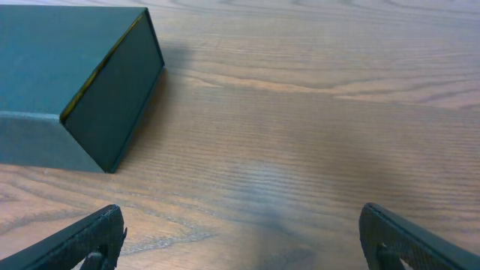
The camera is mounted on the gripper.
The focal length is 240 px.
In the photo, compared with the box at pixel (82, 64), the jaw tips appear lower.
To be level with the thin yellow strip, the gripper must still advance 11 centimetres.
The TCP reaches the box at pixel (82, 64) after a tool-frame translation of 14 centimetres left, 4 centimetres up and 14 centimetres forward.
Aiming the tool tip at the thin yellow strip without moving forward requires 13 centimetres left and 2 centimetres up.
